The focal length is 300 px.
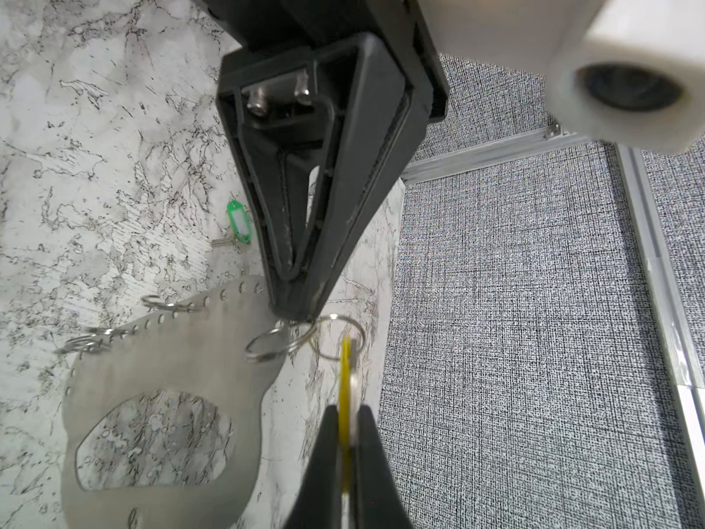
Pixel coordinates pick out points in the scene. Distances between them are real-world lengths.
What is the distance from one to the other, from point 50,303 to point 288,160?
9.19 inches

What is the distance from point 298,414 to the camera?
0.427 m

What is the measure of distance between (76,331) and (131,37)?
257mm

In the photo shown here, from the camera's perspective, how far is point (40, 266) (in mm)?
218

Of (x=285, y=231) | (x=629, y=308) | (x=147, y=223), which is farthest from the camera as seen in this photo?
(x=629, y=308)

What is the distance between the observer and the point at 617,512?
43.5cm

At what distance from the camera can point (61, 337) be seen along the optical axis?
226 mm

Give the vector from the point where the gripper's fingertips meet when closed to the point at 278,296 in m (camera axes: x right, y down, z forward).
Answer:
(-0.024, -0.037, 0.008)

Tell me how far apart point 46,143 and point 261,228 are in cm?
24.5

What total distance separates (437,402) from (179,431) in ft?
1.574

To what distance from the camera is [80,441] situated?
9.15 inches

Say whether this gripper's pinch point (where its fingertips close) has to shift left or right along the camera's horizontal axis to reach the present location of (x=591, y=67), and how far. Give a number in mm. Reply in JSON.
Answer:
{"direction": "right", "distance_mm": 52}

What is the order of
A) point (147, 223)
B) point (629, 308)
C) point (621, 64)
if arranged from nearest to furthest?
point (621, 64)
point (147, 223)
point (629, 308)

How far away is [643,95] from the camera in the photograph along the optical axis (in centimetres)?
6.2

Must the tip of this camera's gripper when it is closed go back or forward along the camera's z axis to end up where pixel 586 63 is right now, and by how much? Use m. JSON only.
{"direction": "back", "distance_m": 0.038}

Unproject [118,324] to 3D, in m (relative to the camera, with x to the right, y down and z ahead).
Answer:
(-0.202, 0.048, 0.256)

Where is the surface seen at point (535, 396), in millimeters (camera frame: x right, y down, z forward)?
(326, 219, 536)

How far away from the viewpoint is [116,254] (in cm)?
25.7

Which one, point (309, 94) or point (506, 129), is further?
point (506, 129)

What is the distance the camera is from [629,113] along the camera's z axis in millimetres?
67

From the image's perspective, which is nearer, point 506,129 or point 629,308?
point 629,308

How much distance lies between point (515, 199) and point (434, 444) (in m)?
0.534

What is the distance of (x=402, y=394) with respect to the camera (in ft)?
2.134

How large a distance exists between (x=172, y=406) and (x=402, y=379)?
0.481m

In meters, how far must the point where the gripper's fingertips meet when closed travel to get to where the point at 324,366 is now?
0.403

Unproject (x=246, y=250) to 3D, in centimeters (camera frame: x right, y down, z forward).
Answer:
(-13.3, -1.7, 37.0)

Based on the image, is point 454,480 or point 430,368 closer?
point 454,480
